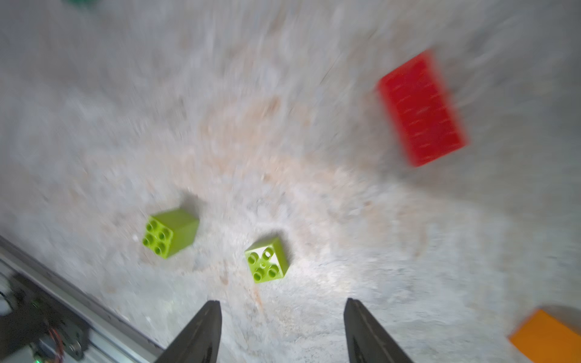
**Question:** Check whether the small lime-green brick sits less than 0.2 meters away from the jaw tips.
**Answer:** Yes

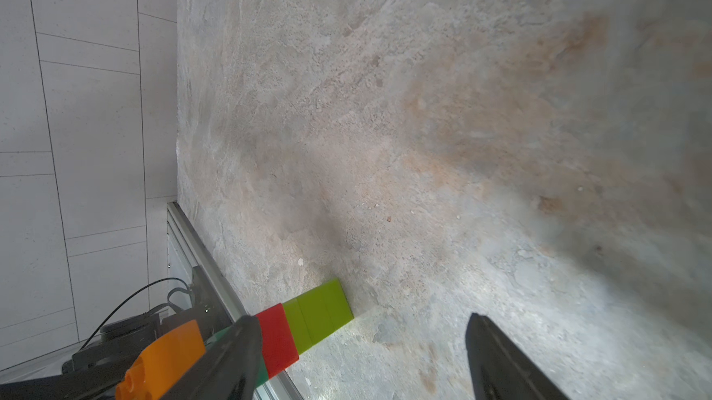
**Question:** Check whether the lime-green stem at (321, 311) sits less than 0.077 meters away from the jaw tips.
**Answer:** No

